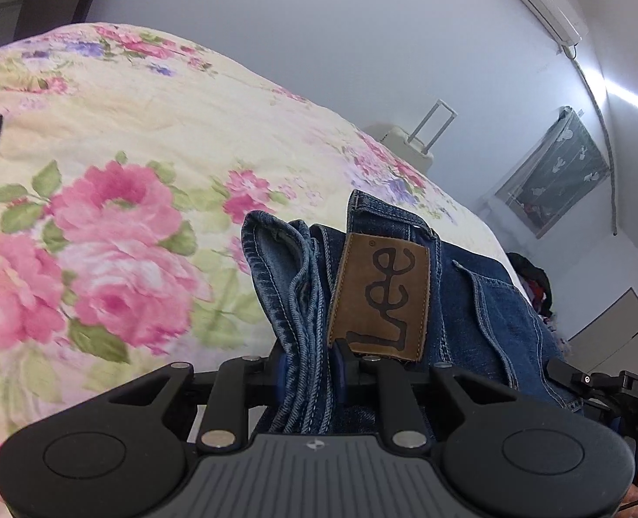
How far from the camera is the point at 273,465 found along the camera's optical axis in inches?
2.04

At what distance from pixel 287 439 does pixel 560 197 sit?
10.735ft

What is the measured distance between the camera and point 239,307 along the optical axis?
308 mm

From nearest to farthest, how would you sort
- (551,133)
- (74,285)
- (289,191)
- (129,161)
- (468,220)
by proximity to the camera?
1. (74,285)
2. (129,161)
3. (289,191)
4. (468,220)
5. (551,133)

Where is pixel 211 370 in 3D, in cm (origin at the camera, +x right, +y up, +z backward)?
(-8.9, -9.2, -24.9)

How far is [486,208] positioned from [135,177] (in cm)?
272.2

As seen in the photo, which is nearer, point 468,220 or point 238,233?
point 238,233

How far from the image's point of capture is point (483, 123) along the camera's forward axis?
1.989m

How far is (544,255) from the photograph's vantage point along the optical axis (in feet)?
9.131

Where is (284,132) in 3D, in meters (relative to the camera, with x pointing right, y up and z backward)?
(-0.072, 0.266, -0.647)

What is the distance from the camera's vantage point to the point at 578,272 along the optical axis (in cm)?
276.0

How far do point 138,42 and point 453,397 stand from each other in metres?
0.960

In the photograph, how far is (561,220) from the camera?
8.208 feet

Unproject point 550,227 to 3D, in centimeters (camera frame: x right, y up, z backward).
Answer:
(225.5, 32.0, -257.8)

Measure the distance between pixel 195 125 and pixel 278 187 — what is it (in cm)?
18.0

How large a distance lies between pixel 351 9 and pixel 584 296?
3414 millimetres

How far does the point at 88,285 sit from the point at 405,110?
2148mm

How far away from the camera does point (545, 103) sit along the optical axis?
1.831 m

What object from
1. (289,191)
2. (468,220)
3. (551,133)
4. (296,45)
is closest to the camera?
(289,191)

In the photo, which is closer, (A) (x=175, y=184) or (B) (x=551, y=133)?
(A) (x=175, y=184)

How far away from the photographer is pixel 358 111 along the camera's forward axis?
6.473 ft

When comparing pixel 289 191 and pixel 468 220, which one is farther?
pixel 468 220

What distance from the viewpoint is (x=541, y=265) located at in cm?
284.7
